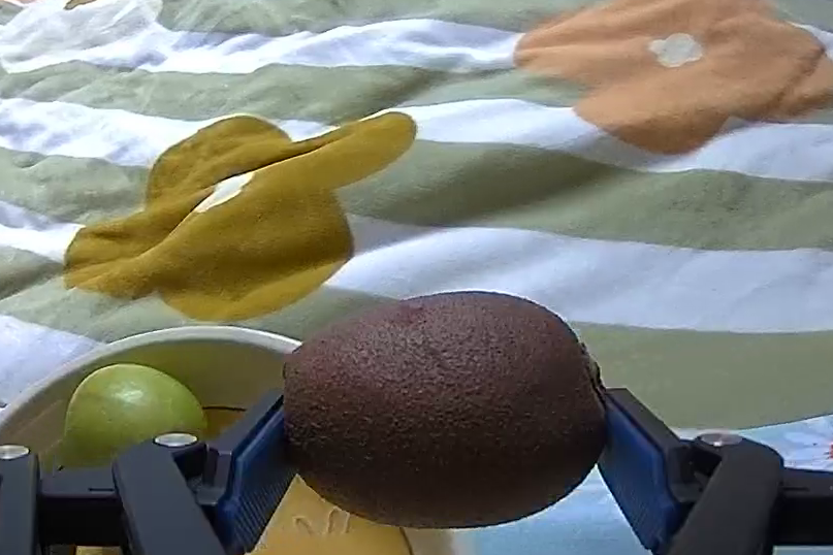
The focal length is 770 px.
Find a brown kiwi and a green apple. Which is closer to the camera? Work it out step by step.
Brown kiwi: at (441, 407), depth ≈ 11.5 cm
Green apple: at (125, 403), depth ≈ 22.5 cm
Compare the depths: 11.5 < 22.5
Answer: brown kiwi
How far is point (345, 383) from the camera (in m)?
0.119
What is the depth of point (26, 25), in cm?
87.3
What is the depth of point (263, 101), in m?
0.703
